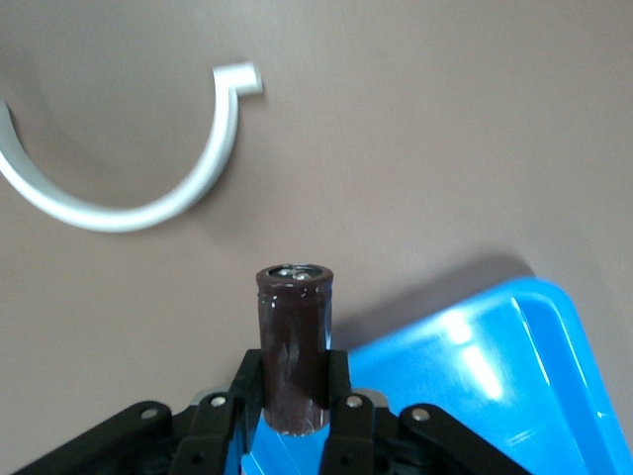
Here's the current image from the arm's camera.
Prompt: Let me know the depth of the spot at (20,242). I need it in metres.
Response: 0.277

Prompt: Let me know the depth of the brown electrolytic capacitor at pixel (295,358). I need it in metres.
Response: 0.143

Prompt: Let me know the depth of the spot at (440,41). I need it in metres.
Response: 0.256

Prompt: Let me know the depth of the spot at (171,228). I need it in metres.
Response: 0.276

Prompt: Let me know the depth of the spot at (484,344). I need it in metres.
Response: 0.292

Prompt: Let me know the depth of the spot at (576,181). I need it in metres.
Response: 0.273

